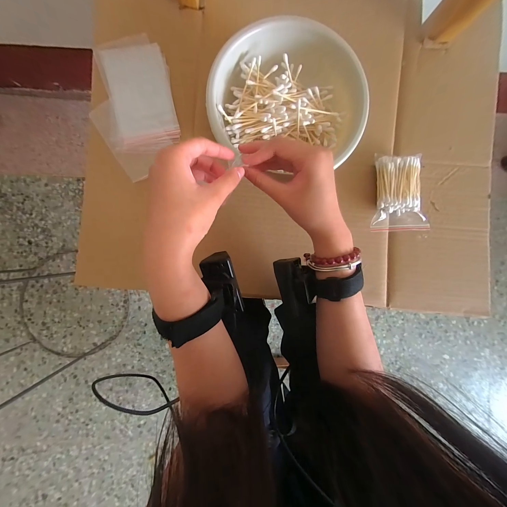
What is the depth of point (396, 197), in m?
0.301
